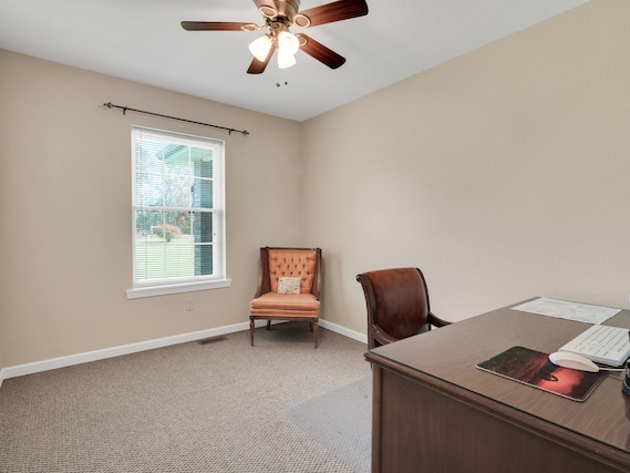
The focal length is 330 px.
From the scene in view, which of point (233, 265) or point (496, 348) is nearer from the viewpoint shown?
point (496, 348)

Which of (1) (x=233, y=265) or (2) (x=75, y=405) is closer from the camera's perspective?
(2) (x=75, y=405)

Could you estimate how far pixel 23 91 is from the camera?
8.54 feet

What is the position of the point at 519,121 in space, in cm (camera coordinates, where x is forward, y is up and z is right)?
(232, 80, 143)

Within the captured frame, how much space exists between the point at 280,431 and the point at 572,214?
7.42 feet

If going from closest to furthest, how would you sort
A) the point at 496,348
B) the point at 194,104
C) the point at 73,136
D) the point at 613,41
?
the point at 496,348 → the point at 613,41 → the point at 73,136 → the point at 194,104

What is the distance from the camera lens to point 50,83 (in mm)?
2708

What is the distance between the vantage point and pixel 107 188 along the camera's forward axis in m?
3.00

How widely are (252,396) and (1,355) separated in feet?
6.69

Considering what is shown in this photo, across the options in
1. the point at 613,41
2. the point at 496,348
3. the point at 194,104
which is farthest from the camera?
the point at 194,104

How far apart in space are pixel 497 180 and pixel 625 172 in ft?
2.26

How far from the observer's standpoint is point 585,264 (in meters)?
2.05

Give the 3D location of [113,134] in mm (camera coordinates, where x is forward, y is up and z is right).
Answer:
(3002, 944, -1870)

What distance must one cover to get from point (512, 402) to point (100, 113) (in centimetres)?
356

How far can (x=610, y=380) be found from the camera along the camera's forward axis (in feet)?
3.01

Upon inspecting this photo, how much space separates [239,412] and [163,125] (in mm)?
2732

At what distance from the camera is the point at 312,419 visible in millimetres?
2124

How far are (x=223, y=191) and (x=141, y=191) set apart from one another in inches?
33.2

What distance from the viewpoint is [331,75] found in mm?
2978

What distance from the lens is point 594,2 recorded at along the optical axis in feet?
6.53

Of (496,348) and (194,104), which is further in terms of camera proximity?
(194,104)

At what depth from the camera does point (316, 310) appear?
3310 millimetres

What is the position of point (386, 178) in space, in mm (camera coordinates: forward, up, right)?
(3253, 569, 706)
